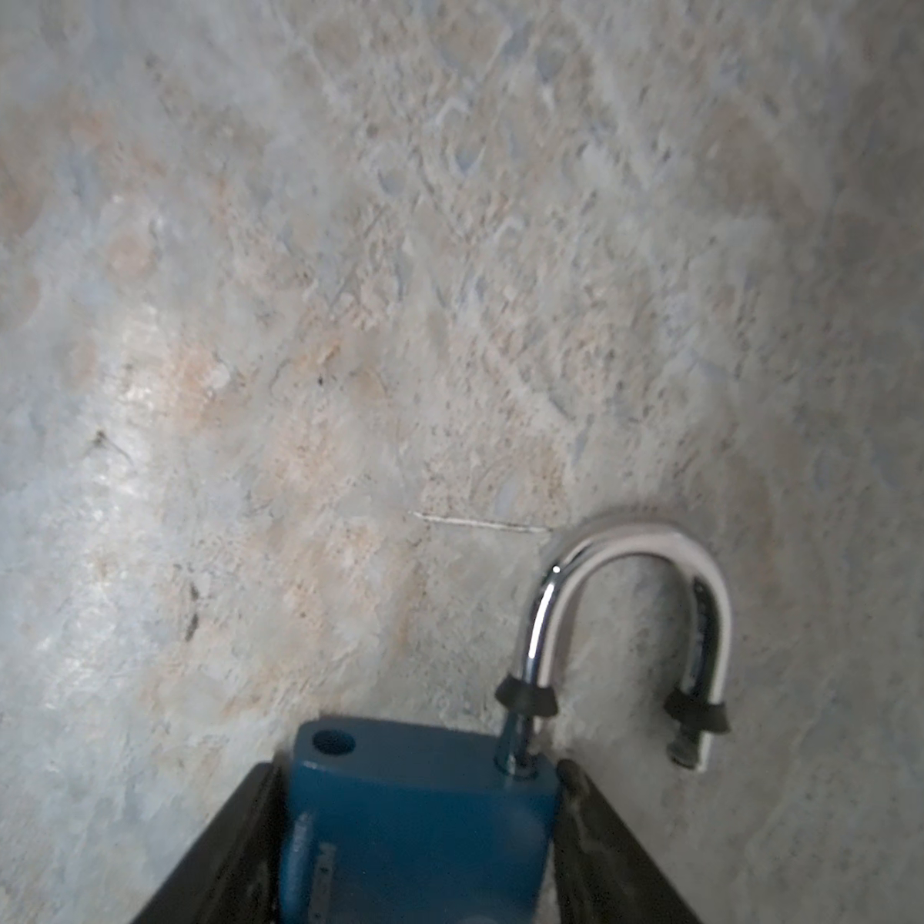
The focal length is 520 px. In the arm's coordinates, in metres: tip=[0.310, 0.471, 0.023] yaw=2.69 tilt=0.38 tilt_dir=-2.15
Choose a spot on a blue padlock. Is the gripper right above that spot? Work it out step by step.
Blue padlock: at (416, 817)
Spot straight below the gripper: (397, 795)
Gap right in the image ≈ 0.002 m
Gap up in the image ≈ 0.004 m
Image right, in the arm's axes = (cos(yaw), sin(yaw)) = (cos(2.69), sin(2.69)) = (-0.900, 0.436)
Image up, in the arm's axes = (-sin(yaw), cos(yaw)) = (-0.436, -0.900)
Move = gap right · image right + gap up · image up = 0.002 · (-0.900, 0.436) + 0.004 · (-0.436, -0.900) = (-0.004, -0.003) m
Target = tip + move = (0.310, 0.471) + (-0.004, -0.003) = (0.306, 0.468) m
Length of the move = √((-0.004)² + (-0.003)²) = 0.005 m
Lined up (within 0.02 m)? 0.005 < 0.02, so yes
